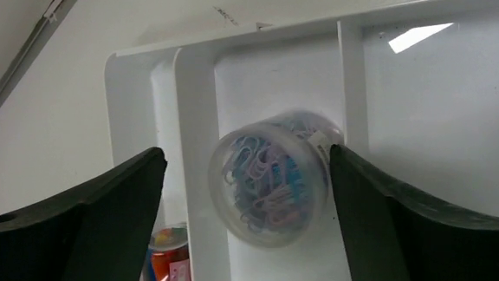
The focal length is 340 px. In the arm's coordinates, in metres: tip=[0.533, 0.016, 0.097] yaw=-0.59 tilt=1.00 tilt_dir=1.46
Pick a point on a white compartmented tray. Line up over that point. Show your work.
White compartmented tray: at (439, 112)
Spot straight below the gripper: (263, 149)
Gap right in the image ≈ 0.067 m
Gap up in the image ≈ 0.016 m
Image right, in the arm's axes = (cos(yaw), sin(yaw)) = (cos(-0.59), sin(-0.59)) = (0.831, -0.556)
Image up, in the arm's axes = (-sin(yaw), cos(yaw)) = (0.556, 0.831)
Move = gap right * image right + gap up * image up = 0.067 * (0.831, -0.556) + 0.016 * (0.556, 0.831) = (0.065, -0.024) m
Goal = tip + move = (0.533, 0.016) + (0.065, -0.024) = (0.598, -0.008) m
Distance to move = sqrt(0.065^2 + (-0.024)^2) = 0.069 m
Already lined up (within 0.02 m)? 0.069 >= 0.02, so no
